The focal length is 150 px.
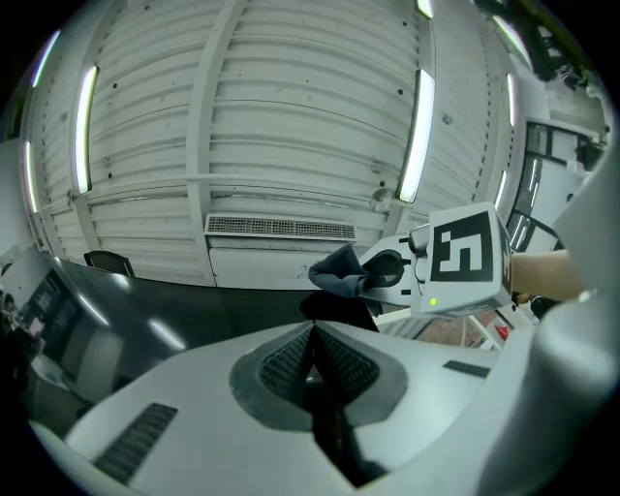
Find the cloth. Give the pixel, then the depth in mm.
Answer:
(339, 273), 195 mm

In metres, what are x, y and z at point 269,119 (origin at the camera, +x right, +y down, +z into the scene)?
(-0.321, -1.019, 0.910)

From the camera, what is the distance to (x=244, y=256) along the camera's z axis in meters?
1.099

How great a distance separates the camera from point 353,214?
1.440 m

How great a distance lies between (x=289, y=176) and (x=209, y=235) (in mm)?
816

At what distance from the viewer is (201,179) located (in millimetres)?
874

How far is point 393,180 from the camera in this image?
1328mm

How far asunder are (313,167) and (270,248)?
784mm

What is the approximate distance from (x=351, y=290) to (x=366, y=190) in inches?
56.03

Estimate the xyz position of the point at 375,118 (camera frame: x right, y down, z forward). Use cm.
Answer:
(59.2, -118.5, 100.4)

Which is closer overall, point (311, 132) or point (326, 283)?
point (326, 283)

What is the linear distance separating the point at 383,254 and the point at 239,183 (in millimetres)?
1286

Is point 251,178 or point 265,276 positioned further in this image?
point 265,276

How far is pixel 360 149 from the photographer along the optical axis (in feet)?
3.731

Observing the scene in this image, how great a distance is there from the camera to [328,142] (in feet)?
3.533

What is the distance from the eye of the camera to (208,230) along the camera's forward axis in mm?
972

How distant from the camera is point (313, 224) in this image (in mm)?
1201

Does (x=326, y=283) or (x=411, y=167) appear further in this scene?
(x=411, y=167)

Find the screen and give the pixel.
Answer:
[145, 311]
